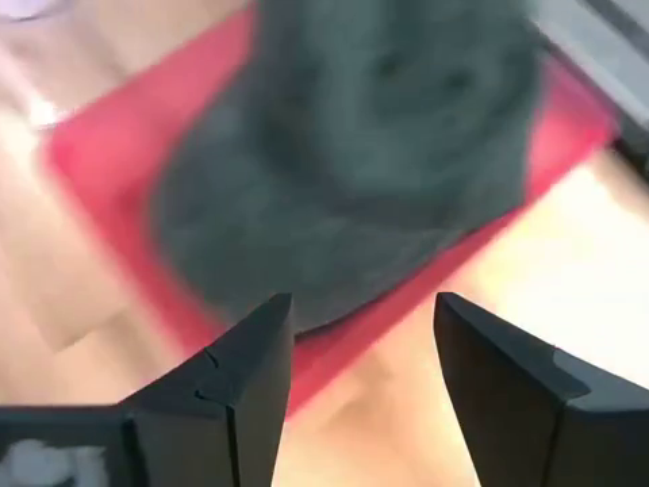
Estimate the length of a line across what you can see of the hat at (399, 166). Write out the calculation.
True size ≈ 19.3 cm
Endpoints: (168, 166), (525, 166)
Apparent size = 525 - 168 = 357 px
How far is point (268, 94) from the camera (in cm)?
22.0
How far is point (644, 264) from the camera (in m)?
0.290
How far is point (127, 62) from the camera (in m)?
0.311
